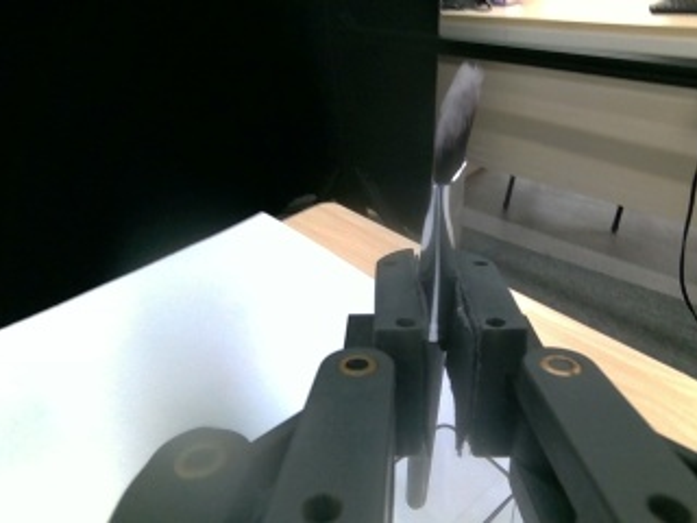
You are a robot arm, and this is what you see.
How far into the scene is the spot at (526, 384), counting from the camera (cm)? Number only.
6.7
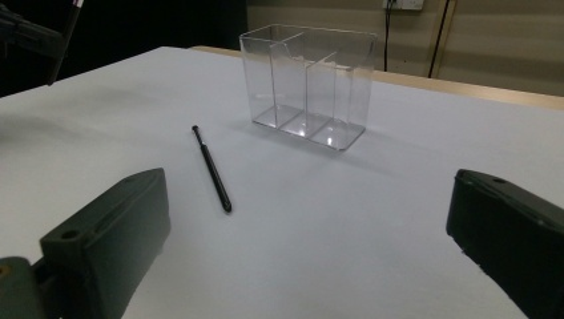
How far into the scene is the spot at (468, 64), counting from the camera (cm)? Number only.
129.5
